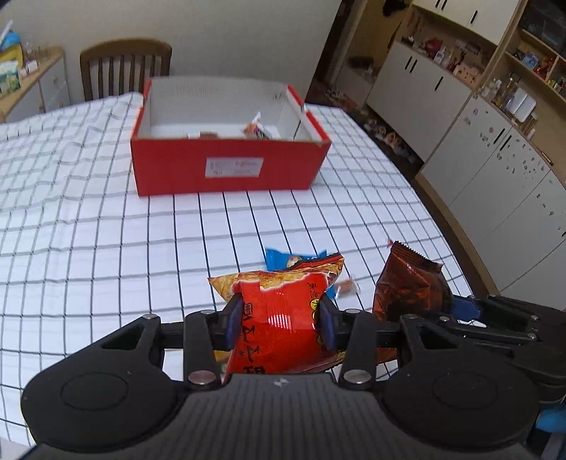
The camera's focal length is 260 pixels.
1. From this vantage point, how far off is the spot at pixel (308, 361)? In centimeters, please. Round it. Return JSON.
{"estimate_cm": 13}
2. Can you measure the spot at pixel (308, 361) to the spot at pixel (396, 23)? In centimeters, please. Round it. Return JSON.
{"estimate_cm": 319}
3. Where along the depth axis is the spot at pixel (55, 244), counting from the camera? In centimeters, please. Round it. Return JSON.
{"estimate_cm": 26}
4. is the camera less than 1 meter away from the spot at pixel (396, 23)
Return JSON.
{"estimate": false}
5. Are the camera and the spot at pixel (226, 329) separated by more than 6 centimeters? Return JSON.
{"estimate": true}
